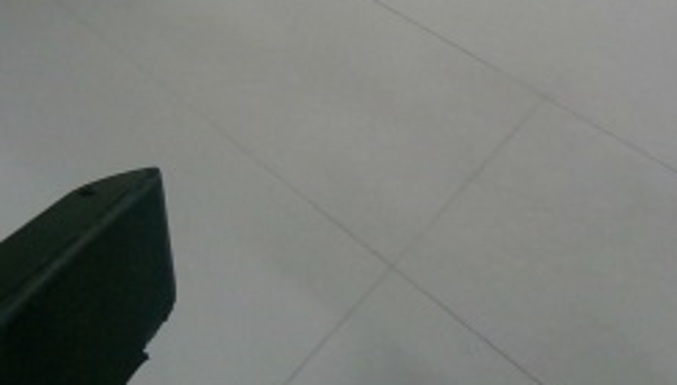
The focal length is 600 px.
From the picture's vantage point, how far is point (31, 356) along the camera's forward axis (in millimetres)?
66

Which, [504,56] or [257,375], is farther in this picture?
[504,56]

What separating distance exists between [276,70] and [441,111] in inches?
2.95

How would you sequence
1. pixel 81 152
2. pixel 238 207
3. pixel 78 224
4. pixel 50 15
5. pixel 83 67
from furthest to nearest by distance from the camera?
pixel 50 15, pixel 83 67, pixel 81 152, pixel 238 207, pixel 78 224

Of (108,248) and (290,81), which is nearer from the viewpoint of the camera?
(108,248)

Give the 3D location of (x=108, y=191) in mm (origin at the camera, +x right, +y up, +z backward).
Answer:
(-31, 0, -86)

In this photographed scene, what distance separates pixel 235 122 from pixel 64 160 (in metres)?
0.07

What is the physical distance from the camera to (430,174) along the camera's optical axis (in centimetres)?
22.3

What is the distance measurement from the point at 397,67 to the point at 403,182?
57mm

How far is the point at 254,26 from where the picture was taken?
0.28 metres

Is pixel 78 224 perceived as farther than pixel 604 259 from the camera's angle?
No

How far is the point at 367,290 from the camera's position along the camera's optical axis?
0.675ft

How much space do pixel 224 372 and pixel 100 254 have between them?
134mm

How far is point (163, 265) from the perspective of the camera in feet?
0.30

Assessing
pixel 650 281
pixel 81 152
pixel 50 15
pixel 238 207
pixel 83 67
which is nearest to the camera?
pixel 650 281

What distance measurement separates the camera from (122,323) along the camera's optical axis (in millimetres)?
82

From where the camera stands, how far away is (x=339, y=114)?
0.24 metres

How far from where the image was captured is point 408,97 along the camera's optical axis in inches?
9.53

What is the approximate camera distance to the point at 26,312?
0.213ft

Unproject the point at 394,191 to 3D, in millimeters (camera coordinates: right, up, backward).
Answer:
(21, 1, -222)

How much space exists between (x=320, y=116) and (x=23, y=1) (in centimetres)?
17.3

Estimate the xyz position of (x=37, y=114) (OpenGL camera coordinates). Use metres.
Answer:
(-0.128, 0.034, -0.269)
